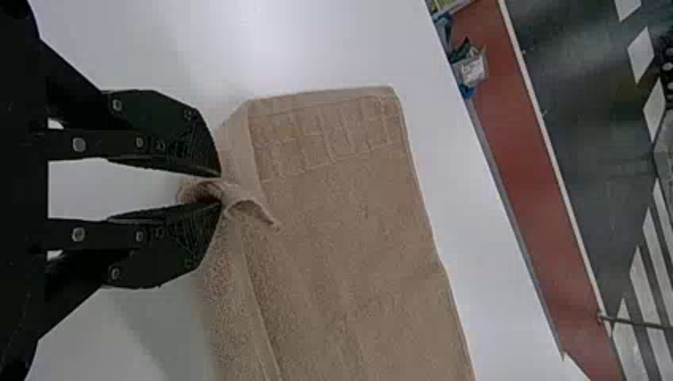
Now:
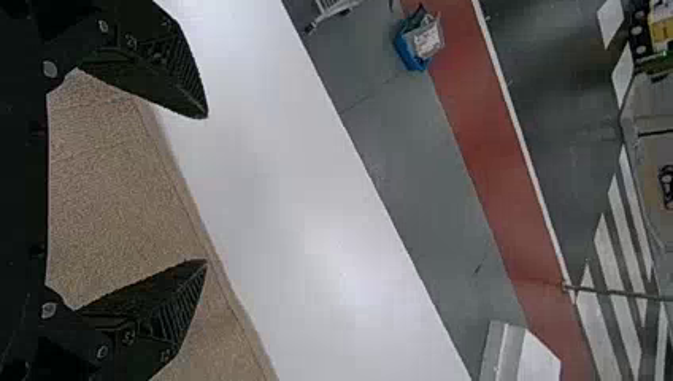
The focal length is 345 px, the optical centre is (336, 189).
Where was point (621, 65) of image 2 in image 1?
[653, 100]
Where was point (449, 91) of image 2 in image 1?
[490, 117]
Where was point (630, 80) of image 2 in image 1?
[663, 114]
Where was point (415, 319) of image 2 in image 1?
[519, 286]
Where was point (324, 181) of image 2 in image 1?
[464, 168]
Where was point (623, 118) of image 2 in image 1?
[656, 151]
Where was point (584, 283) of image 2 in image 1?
[620, 315]
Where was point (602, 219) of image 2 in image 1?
[637, 252]
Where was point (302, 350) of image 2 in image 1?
[454, 289]
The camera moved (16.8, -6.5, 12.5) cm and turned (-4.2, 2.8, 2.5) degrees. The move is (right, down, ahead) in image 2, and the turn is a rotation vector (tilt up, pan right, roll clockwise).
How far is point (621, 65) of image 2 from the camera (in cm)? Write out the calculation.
In image 1: (653, 100)
Lens distortion: small
With the camera's turn undone = (653, 100) rotated by (4.2, -2.8, -2.5) degrees = (625, 64)
Parallax in x = 625 - 621 = 4 px, too small to triangulate
Depth ≈ 564.8 cm
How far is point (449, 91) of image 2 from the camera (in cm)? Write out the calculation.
In image 1: (490, 117)
Lens distortion: small
With the camera's turn undone = (490, 117) rotated by (4.2, -2.8, -2.5) degrees = (469, 86)
Parallax in x = 469 - 449 = 20 px
Pixels from centre = 469 - 336 = 133 px
Depth = (focal length × move right - pixels from centre × move ahead) / parallax = (345 × 16.8 - 133 × 12.5) / 20 = (5796 - 1662.5) / 20 = 4133.5 / 20 = 206.7 cm
